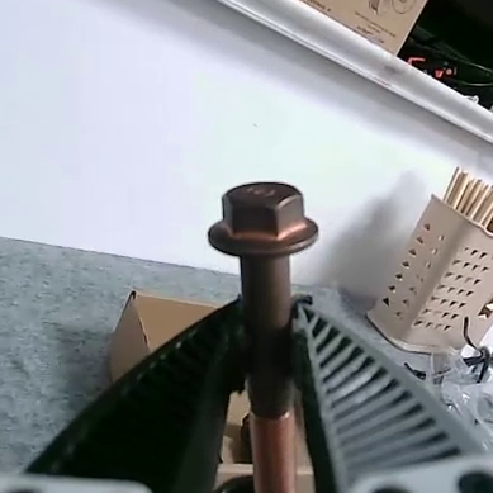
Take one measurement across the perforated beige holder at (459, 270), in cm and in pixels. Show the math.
True size ≈ 15.0 cm
Opposite edges: (417, 350), (484, 229)
Size in pixels = √((484 - 417)² + (350 - 229)²) = 138 px
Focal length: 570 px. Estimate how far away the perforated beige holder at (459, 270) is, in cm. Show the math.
Distance from the camera = focal length × true size / size in pixels = 570 × 15.0 / 138 = 62.0 cm
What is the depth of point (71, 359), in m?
0.356
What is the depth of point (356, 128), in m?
0.589
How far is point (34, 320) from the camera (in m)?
0.376
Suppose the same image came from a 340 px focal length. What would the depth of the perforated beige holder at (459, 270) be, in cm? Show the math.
Distance from the camera = focal length × true size / size in pixels = 340 × 15.0 / 138 = 37.0 cm
